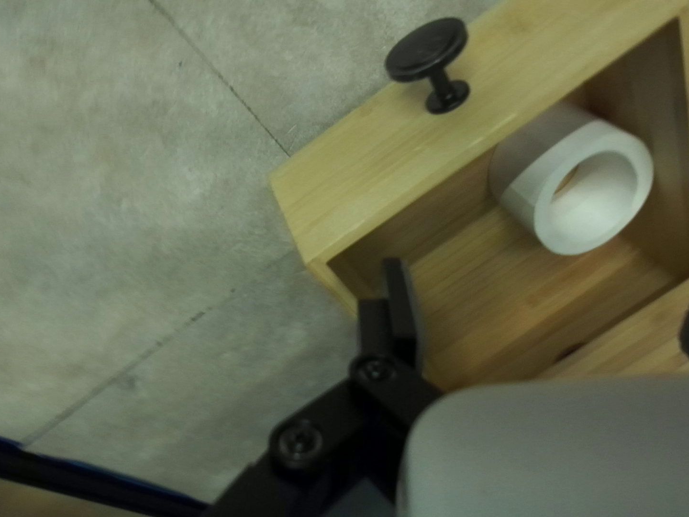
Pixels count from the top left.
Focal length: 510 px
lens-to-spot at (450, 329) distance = 330 millimetres
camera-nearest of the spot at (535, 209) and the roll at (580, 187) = The spot at (535, 209)
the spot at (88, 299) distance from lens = 334 millimetres
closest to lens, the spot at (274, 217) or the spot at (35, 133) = The spot at (35, 133)
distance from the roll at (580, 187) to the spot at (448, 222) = 73 millimetres
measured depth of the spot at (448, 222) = 275 millimetres
